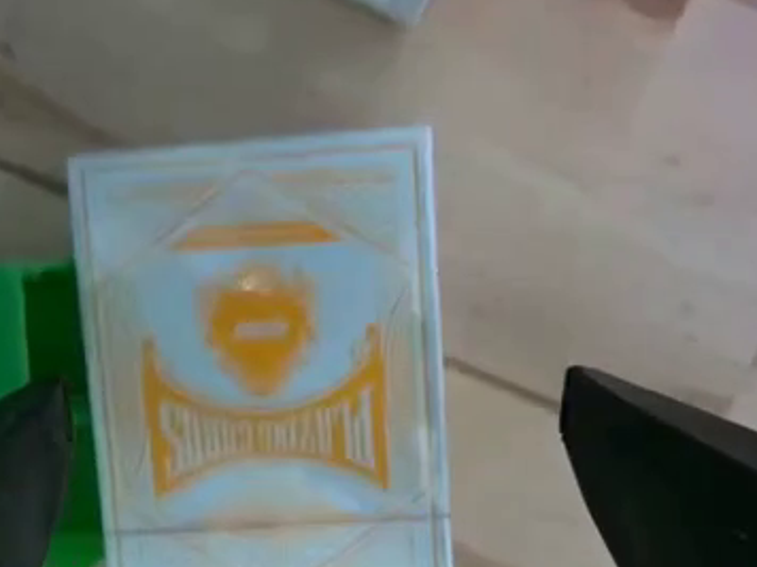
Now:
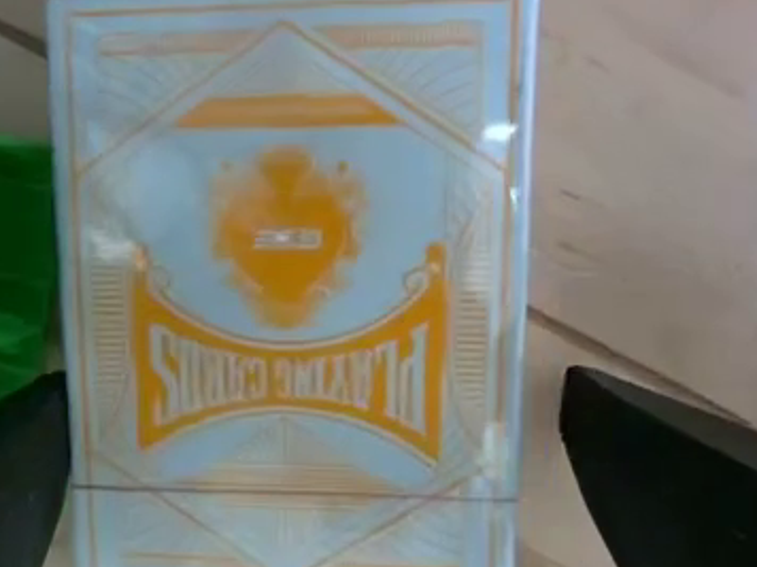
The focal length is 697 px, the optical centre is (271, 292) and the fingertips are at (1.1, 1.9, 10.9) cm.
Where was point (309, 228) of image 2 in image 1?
[276, 320]
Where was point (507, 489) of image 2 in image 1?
[442, 507]
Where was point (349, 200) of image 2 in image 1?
[305, 298]
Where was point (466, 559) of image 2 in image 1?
[417, 565]
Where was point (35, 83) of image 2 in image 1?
[56, 219]
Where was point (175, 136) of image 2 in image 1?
[170, 257]
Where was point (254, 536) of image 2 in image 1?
[251, 561]
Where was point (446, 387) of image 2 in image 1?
[389, 433]
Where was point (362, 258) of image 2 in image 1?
[318, 340]
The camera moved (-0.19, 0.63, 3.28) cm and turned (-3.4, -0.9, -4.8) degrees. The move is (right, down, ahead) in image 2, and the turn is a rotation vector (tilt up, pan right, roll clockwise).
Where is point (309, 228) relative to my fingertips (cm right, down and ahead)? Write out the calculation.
Same point in image 1: (276, 320)
Lens distortion: small
With the camera's turn undone = (276, 320) rotated by (3.4, 0.9, 4.8) degrees = (286, 279)
Shift in y = 279 - 228 = 51 px
Pixels from centre = 279 - 292 = -13 px
Depth = (focal length · move down - pixels from centre · move ahead) / shift = (697 · 0.63 - (-13) · 3.28) / 51 = (439.11 - (-42.64)) / 51 = 481.75 / 51 = 9.4 cm
Right of the camera = (x - centre x) · depth / focal length = (309 - 271) · 9.4 / 697 = 0.5 cm
Down from the camera = (y - centre y) · depth / focal length = (228 - 292) · 9.4 / 697 = -0.9 cm
Offset = (right, down, depth) - fingertips = (0.5, -0.9, 9.4) - (1.1, 1.9, 10.9) = (-0.6, -2.8, -1.5) cm
Between the fingers? no
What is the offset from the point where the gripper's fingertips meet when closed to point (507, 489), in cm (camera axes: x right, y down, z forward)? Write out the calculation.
Same point in image 1: (442, 507)
Lens distortion: small
With the camera's turn undone = (442, 507) rotated by (3.4, 0.9, 4.8) degrees = (434, 477)
Shift in x = 434 - 507 = -73 px
Pixels from centre = 434 - 271 = 163 px
Depth = (focal length · move right - pixels from centre · move ahead) / shift = (697 · (-0.19) - 163 · 3.28) / (-73) = (-132.43 - 534.64) / (-73) = -667.07 / (-73) = 9.1 cm
Right of the camera = (x - centre x) · depth / focal length = (507 - 271) · 9.1 / 697 = 3.1 cm
Down from the camera = (y - centre y) · depth / focal length = (489 - 292) · 9.1 / 697 = 2.6 cm
Offset = (right, down, depth) - fingertips = (3.1, 2.6, 9.1) - (1.1, 1.9, 10.9) = (2.0, 0.7, -1.8) cm
Between the fingers? maybe
